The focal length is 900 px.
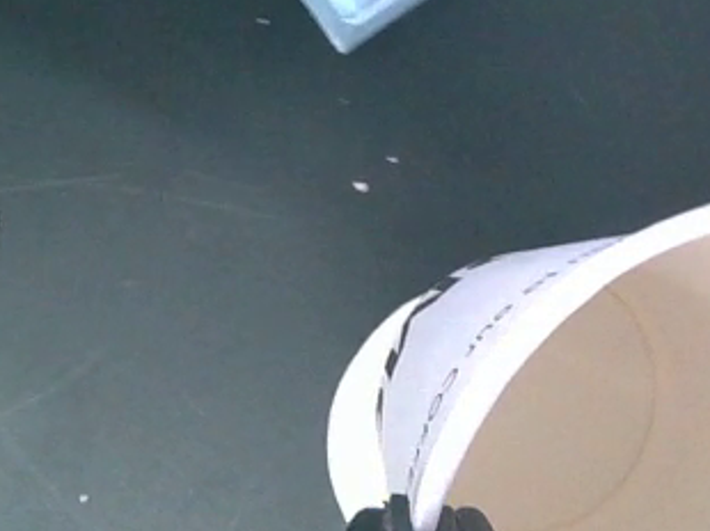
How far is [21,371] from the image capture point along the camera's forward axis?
353 millimetres

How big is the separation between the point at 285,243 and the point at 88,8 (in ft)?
0.414

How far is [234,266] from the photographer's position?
14.27 inches

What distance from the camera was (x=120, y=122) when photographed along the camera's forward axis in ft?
1.196

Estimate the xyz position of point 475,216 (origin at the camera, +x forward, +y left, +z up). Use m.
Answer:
(0.370, -0.050, 0.020)

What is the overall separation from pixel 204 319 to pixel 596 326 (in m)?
0.205

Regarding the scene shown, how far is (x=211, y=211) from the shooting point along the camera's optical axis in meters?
0.364

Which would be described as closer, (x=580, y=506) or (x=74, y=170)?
(x=580, y=506)

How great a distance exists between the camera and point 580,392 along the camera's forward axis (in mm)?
189

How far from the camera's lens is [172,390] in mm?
357

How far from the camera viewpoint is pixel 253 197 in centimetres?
36.5

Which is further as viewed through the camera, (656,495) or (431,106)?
(431,106)

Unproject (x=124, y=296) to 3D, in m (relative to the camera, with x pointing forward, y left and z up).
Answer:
(0.359, 0.091, -0.012)

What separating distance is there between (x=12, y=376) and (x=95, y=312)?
3.9cm

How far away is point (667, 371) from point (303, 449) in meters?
0.202

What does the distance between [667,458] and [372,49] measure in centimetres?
24.1

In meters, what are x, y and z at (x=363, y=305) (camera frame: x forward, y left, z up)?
(0.364, -0.003, -0.016)

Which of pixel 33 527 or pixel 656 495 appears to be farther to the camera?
pixel 33 527

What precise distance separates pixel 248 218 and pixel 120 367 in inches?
3.03

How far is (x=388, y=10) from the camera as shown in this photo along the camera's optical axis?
0.337 m

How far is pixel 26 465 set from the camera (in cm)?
35.1
